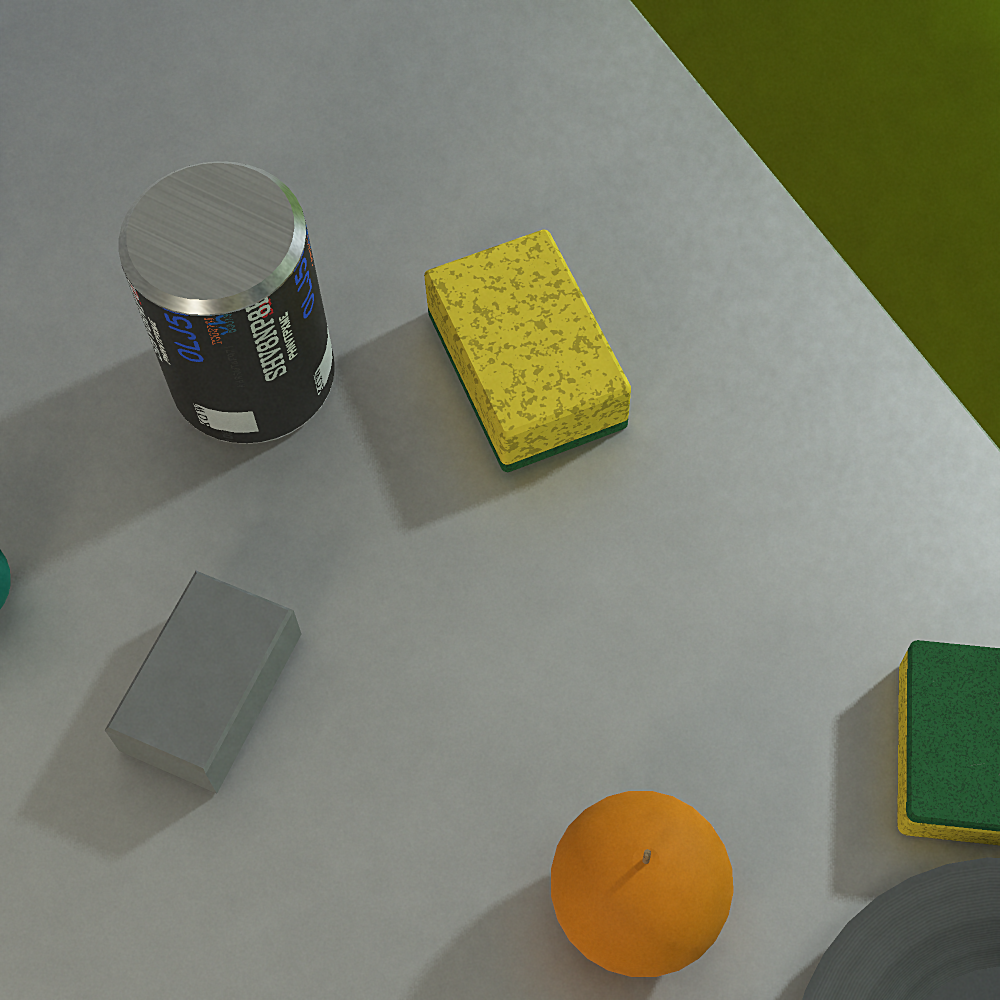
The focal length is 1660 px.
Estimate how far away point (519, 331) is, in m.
0.717
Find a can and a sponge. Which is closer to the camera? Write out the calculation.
Can: pixel (230, 299), depth ≈ 63.7 cm
Sponge: pixel (527, 350), depth ≈ 71.2 cm
Compare the depths: 63.7 < 71.2
Closer to the camera: can
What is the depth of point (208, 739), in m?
0.642
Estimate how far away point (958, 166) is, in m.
1.153
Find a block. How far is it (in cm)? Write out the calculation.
Position in the image: (205, 681)
Edge pixels: (157, 767), (250, 593)
Span in pixels = √((250 − 157)² + (767 − 593)²) = 197 px
Real span ≈ 7.7 cm
Distance = focal length × real span ÷ span in pixels = 1660 × 7.7 ÷ 197 = 64.9 cm
